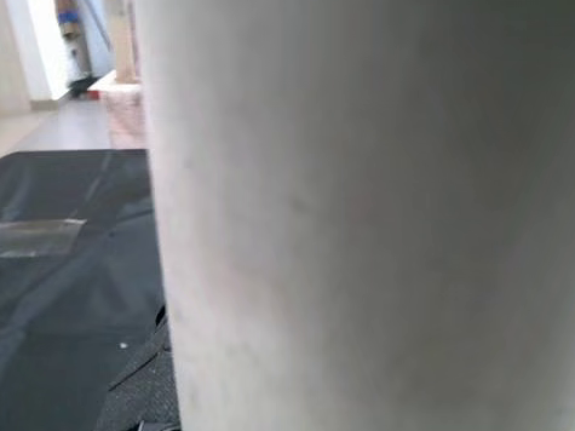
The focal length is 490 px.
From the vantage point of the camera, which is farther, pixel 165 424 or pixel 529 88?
pixel 165 424

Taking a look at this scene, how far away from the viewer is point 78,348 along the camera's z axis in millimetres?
288

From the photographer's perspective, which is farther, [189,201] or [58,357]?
[58,357]

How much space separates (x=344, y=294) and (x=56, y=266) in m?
0.36

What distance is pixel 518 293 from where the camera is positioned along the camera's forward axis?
0.150ft

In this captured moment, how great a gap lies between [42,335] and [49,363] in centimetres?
2.6

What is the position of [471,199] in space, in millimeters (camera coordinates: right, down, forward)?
(16, -1, 43)

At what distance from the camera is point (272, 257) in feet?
0.16

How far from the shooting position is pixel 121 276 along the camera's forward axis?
0.35 meters

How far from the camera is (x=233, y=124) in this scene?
1.78 inches

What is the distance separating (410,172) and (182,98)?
0.02m

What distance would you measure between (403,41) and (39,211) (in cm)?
45.6

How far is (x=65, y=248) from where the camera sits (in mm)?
378

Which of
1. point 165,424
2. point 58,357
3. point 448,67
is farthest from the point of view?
point 58,357

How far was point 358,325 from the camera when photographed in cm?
4.8

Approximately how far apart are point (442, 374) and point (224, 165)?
0.03 meters

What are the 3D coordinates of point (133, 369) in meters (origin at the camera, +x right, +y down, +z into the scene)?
(-0.023, 0.023, 0.072)

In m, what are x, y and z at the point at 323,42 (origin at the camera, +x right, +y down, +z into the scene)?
(0.003, -0.014, 0.041)

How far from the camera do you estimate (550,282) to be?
0.05m

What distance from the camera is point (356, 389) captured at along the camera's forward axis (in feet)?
0.17

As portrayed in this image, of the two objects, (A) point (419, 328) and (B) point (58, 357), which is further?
(B) point (58, 357)

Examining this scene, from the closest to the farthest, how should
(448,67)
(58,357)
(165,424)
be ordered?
(448,67) < (165,424) < (58,357)
